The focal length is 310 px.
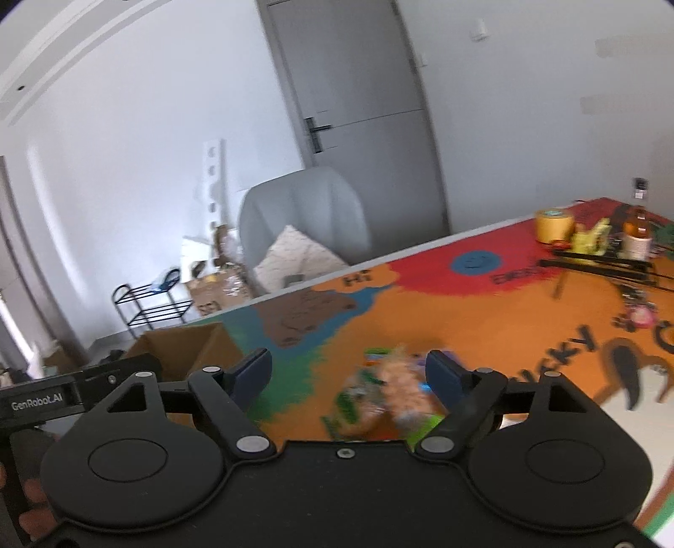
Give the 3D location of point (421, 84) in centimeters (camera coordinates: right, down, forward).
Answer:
(49.2, -126.6, 173.4)

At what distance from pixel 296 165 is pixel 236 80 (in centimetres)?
70.2

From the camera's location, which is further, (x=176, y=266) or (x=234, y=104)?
(x=176, y=266)

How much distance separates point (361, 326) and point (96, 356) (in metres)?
2.77

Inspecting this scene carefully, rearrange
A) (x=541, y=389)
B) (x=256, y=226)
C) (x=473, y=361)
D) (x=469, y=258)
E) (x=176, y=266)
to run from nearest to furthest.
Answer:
(x=541, y=389)
(x=473, y=361)
(x=469, y=258)
(x=256, y=226)
(x=176, y=266)

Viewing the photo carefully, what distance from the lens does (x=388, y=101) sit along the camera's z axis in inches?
69.80

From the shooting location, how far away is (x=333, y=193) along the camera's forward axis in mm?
1136

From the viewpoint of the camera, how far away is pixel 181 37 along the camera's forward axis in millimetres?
1390

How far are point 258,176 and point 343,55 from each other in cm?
96.3

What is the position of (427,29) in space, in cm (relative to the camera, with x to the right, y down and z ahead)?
(45.7, -140.0, 131.8)

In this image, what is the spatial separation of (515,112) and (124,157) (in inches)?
90.66

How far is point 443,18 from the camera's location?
3.656 ft

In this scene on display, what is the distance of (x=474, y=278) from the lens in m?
0.49

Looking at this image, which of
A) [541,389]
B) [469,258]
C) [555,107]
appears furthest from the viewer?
[555,107]

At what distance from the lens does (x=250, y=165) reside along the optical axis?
6.015ft

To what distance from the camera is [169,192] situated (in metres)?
1.81

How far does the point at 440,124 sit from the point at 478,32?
0.82m

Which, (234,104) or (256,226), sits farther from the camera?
(234,104)

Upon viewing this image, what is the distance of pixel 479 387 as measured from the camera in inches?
3.18

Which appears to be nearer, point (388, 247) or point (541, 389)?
point (541, 389)

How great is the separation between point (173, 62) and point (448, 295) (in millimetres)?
2166

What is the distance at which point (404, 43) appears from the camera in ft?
5.26

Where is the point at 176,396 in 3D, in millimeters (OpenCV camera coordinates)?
(-50, 34, 78)
